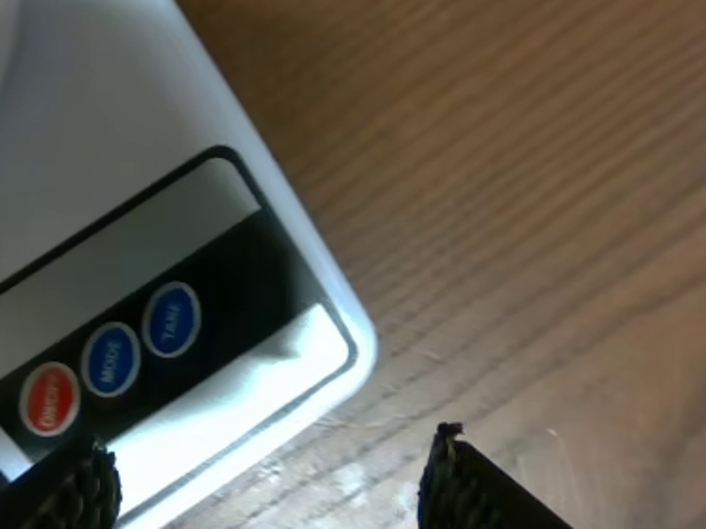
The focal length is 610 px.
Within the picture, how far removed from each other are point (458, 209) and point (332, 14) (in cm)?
5.5

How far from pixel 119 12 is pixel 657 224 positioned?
14.0cm

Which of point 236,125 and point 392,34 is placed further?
point 392,34

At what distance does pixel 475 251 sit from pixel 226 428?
7.3 cm

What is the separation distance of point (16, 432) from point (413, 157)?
0.104 meters

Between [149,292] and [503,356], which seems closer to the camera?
[149,292]

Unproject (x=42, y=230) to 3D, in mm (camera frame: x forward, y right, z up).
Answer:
(106, -57, 6)

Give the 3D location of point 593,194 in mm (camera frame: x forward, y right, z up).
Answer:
(162, 60, 18)

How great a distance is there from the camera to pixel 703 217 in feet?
0.563

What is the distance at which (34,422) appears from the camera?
11.2cm

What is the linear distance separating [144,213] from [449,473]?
2.73 inches

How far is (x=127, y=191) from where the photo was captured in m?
0.110

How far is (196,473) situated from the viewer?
0.125 m

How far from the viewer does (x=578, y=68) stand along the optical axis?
0.158 metres

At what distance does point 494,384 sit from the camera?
0.159 m

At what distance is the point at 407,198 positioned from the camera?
14.8 cm

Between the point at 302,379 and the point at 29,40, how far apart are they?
0.083 meters

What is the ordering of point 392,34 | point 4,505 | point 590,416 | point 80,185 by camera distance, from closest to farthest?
point 4,505 < point 80,185 < point 392,34 < point 590,416

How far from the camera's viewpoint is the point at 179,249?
0.377 feet

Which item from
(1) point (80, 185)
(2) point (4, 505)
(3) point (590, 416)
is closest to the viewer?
(2) point (4, 505)

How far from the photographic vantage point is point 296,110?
0.139 metres

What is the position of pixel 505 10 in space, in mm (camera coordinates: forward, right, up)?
(151, 36, 61)

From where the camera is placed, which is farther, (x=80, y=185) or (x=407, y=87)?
(x=407, y=87)
